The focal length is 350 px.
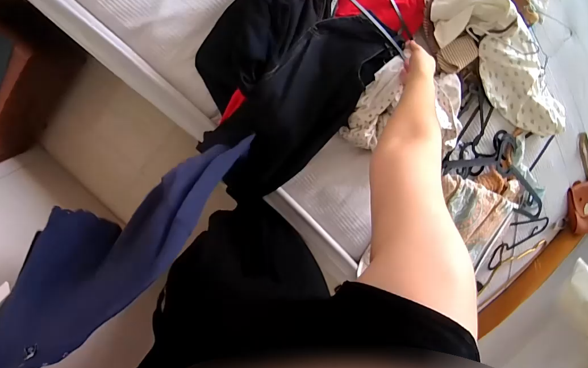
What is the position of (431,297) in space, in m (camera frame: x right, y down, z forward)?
(0.097, 0.074, 0.215)

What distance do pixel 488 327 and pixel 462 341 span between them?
121.1 cm

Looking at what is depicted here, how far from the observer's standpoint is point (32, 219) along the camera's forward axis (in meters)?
0.759

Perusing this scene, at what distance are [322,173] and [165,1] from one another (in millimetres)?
555

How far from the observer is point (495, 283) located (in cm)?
99.2

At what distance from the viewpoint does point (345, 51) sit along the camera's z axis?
69.4 centimetres

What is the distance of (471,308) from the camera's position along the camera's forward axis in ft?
0.757

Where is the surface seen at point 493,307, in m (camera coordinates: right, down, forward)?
(0.757, 0.425, 1.068)

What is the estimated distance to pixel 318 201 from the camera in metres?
0.887

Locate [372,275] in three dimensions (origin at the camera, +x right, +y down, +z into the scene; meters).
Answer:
(0.063, 0.069, 0.258)

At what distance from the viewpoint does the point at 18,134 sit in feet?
3.298

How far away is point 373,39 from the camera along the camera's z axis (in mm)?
690

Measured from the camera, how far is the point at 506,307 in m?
1.067

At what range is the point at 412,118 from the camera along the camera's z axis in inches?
17.97
